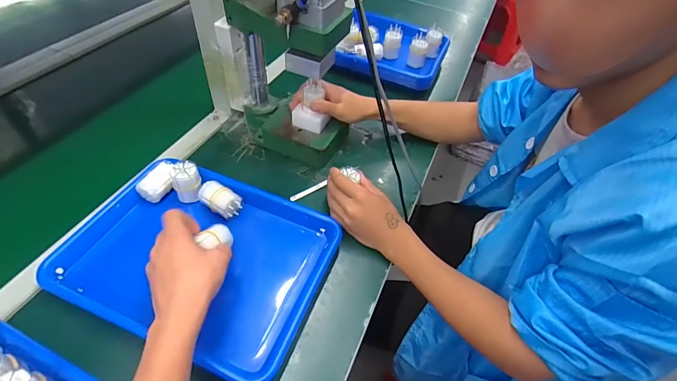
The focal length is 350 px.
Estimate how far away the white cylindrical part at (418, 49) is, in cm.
83.7
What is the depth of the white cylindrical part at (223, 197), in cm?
54.1
